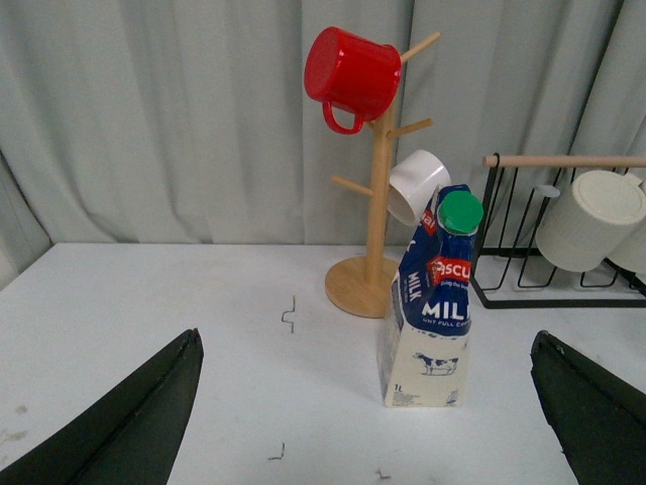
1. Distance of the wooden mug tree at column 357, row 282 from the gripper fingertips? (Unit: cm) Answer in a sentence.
The gap between the jaw tips and the wooden mug tree at column 357, row 282 is about 42.8 centimetres.
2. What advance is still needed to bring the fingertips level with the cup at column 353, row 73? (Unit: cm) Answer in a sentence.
Only counting the approach direction, the cup at column 353, row 73 is forward of the fingertip plane by 30.4 centimetres.
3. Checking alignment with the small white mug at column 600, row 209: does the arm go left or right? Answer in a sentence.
Measured against the claw, the small white mug at column 600, row 209 lies right.
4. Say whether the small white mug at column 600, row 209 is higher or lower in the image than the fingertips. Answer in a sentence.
In the image, the small white mug at column 600, row 209 appears higher than the fingertips.
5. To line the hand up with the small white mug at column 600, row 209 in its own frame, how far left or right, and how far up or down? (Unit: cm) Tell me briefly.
Move 27.7 centimetres right and 10.1 centimetres down.
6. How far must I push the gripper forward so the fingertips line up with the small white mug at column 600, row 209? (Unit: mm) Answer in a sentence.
The small white mug at column 600, row 209 lies ahead of the gripper tips, along the gripper axis, by 298 millimetres.
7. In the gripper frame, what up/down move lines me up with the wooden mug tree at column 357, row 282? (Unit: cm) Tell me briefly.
Move 23.3 centimetres down.
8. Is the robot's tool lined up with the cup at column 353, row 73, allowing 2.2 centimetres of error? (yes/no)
No.
